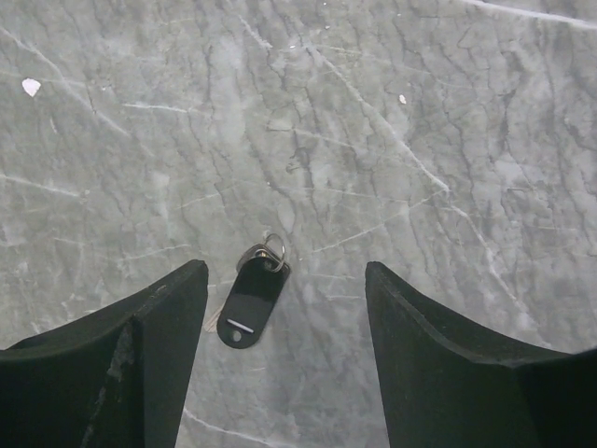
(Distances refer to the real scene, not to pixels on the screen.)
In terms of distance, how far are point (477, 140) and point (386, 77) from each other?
51 millimetres

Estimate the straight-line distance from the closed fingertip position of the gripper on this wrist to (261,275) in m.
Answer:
0.048

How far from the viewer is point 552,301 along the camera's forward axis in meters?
0.188

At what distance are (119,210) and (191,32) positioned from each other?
9.3 cm

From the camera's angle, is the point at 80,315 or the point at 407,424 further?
the point at 80,315

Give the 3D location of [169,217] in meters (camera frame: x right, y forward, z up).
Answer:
(-0.064, 0.199, 0.003)

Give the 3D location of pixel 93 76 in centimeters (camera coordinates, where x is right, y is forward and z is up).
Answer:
(-10.0, 19.7, 7.2)

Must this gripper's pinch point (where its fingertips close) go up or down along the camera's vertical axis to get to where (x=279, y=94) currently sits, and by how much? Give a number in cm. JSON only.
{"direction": "up", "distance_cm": 7.9}

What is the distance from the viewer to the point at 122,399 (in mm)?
82

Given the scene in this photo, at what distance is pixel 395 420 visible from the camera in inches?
4.08

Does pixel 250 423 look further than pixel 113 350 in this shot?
Yes

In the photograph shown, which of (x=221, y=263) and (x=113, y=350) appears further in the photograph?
(x=221, y=263)

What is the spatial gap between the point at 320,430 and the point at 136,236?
13.4 centimetres

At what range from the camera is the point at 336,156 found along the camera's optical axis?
0.625 feet

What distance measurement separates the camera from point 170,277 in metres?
0.126

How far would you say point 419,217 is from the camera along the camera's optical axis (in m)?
0.190

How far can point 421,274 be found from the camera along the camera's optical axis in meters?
0.192

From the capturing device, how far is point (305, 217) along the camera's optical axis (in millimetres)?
194

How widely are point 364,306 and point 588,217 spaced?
0.362 feet

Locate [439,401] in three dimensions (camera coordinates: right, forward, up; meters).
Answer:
(0.025, 0.070, -0.031)

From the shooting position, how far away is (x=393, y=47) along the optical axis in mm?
184

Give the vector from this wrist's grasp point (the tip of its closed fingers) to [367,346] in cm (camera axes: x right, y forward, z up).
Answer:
(3.9, 4.8, -4.2)

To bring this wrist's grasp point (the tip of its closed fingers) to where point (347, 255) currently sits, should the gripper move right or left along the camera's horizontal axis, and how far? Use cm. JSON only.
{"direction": "right", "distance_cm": 2.9}

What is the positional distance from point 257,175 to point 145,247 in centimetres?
6.7

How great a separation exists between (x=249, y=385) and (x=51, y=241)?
125 millimetres

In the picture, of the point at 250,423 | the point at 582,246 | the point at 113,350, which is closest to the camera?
the point at 113,350

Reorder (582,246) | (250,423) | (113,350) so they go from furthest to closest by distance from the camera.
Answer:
(250,423) > (582,246) > (113,350)
